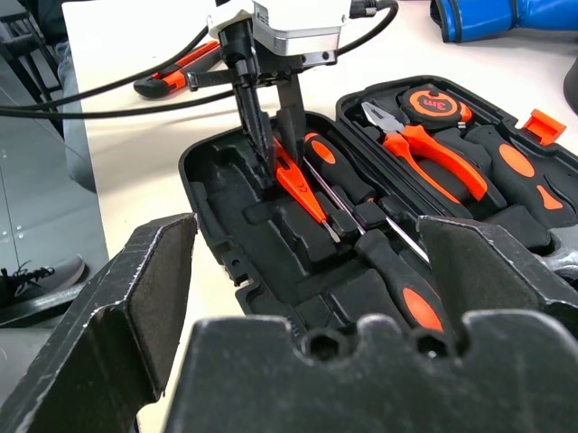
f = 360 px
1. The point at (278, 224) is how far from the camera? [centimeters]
25.3 centimeters
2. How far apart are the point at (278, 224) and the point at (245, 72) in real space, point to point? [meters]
0.104 meters
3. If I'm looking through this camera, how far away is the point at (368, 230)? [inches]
9.5 inches
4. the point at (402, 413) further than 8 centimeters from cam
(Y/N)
N
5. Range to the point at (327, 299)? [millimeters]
211 millimeters
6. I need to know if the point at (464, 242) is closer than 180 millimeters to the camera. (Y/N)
Y
